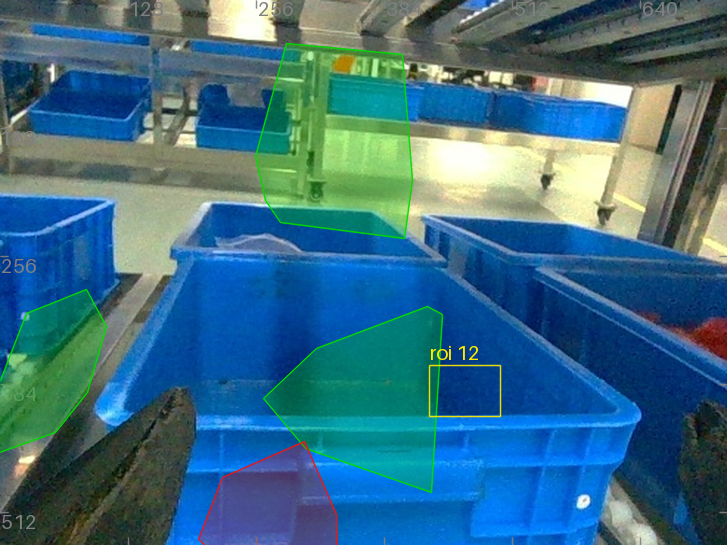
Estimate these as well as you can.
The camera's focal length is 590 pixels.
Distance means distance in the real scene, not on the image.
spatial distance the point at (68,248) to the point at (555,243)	883 mm
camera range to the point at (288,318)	734 mm
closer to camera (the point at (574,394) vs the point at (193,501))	the point at (193,501)
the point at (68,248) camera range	862 mm
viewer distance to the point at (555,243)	1193 mm
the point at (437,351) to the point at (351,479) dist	437 mm
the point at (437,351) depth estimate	736 mm
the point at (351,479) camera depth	310 mm
